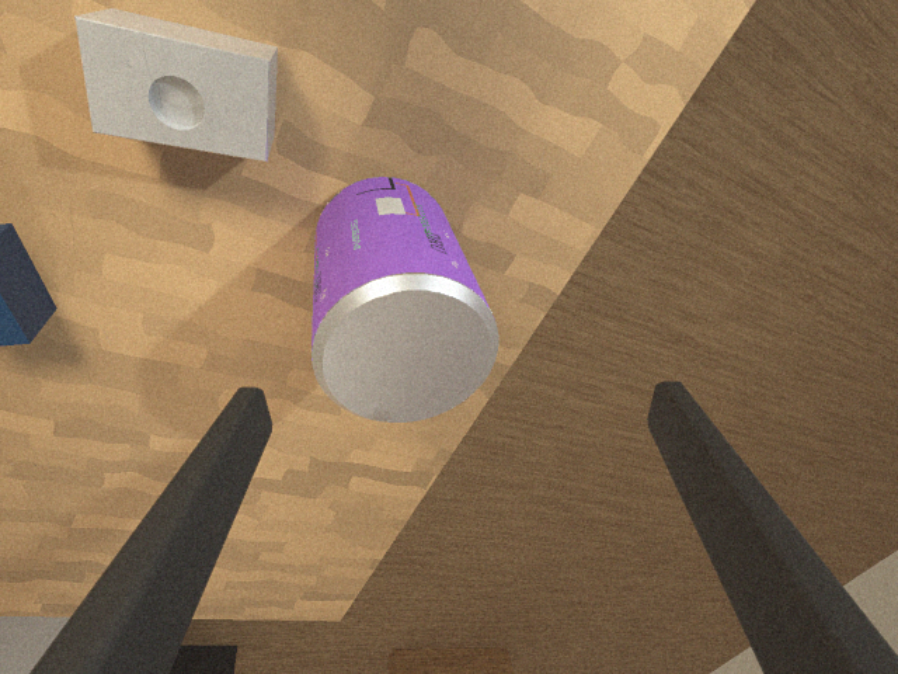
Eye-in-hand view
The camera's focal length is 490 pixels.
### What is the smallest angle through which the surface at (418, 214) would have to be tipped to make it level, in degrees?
90

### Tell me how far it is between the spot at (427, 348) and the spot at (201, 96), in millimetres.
128

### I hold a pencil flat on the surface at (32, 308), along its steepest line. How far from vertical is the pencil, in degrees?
0

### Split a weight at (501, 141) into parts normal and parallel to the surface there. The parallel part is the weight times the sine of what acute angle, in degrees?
0

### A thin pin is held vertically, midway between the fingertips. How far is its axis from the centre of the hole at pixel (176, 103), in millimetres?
97

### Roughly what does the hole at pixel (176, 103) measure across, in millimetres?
19

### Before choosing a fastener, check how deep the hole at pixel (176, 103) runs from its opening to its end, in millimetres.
6

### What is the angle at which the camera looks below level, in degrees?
52

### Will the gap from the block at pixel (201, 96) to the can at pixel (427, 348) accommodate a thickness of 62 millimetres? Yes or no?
No.

